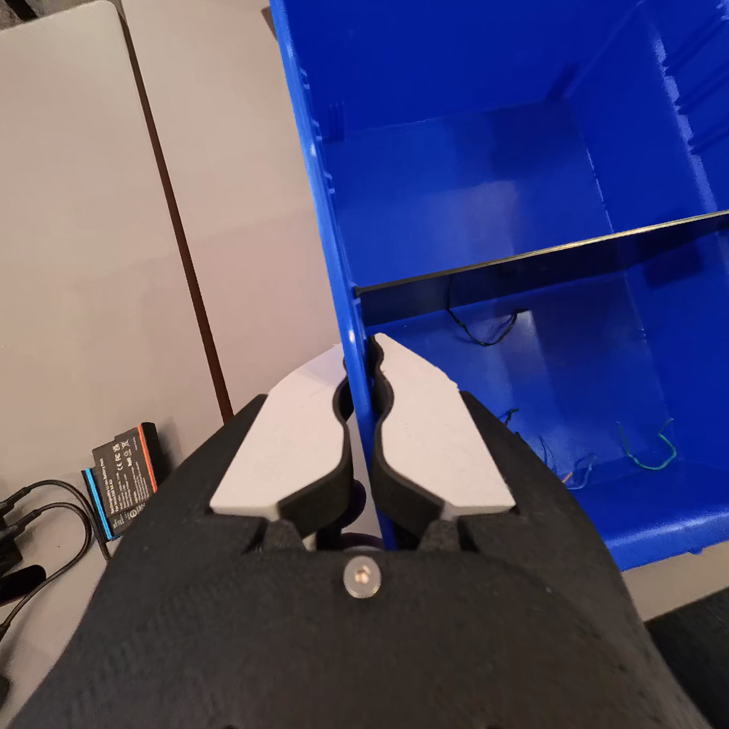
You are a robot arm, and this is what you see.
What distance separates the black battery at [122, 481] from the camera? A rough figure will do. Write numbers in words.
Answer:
twenty-two centimetres
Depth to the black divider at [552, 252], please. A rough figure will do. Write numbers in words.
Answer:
fourteen centimetres
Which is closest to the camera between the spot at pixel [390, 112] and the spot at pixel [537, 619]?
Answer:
the spot at pixel [537, 619]
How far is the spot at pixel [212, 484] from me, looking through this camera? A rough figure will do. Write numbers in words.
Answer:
seven centimetres
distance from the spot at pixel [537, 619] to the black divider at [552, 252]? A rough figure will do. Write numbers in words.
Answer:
fifteen centimetres
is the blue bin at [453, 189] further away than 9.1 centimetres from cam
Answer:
yes
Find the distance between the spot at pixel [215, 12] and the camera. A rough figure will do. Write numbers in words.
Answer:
thirty-three centimetres
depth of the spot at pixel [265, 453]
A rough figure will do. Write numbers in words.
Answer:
seven centimetres
